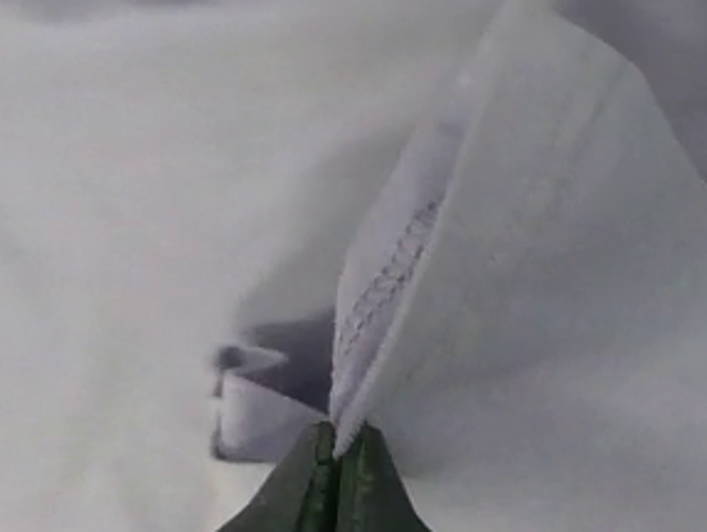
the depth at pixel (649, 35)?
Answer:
Pixel (649, 35) sits about 19.9 cm away.
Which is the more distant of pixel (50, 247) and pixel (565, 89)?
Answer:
Pixel (50, 247), it's more distant.
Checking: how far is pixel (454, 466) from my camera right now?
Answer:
I'd say 22.6 cm.
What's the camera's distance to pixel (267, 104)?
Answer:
That's 21.8 cm.
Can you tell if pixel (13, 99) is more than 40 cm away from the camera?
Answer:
No
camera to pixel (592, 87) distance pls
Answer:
19.3 cm.
